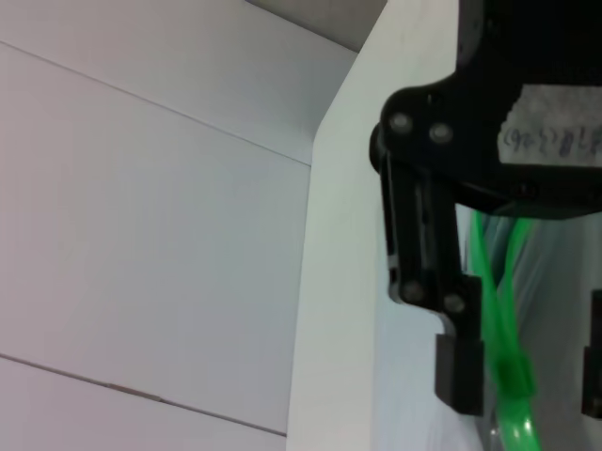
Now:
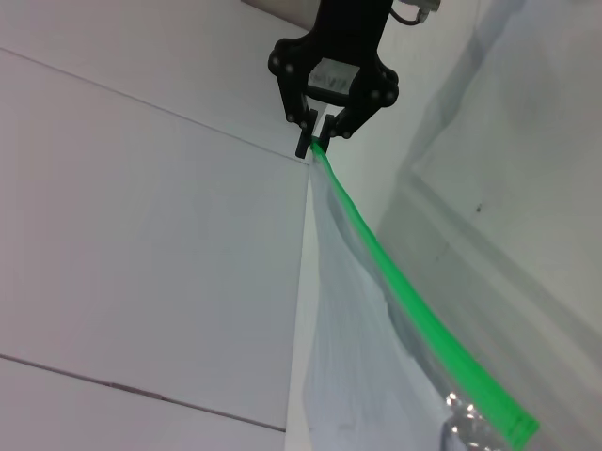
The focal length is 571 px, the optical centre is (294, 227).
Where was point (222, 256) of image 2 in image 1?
[223, 255]
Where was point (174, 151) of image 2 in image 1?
[176, 149]
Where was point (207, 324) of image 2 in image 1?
[207, 325]
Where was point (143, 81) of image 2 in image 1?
[146, 77]
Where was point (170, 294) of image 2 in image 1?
[170, 293]
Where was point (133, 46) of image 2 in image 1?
[136, 42]
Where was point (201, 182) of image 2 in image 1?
[203, 181]
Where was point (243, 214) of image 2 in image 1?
[245, 214]
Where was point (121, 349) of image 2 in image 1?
[119, 348]
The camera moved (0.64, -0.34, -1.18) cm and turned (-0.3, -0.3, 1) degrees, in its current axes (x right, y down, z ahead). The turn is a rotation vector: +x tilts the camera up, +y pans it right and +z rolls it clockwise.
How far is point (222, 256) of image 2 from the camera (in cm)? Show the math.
Match in image 1: (223, 255)
Lens distortion: small
Without the rotation = (223, 255) rotated by (0.3, 0.3, -1) degrees = (227, 253)
Shift in x = 227 - 222 = 5 px, too small to triangulate
Depth: about 64.4 cm
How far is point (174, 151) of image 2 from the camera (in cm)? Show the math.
Match in image 1: (176, 149)
Lens distortion: small
Without the rotation = (176, 149) rotated by (0.3, 0.3, -1) degrees = (178, 148)
Shift in x = 178 - 174 = 4 px, too small to triangulate
Depth: about 71.7 cm
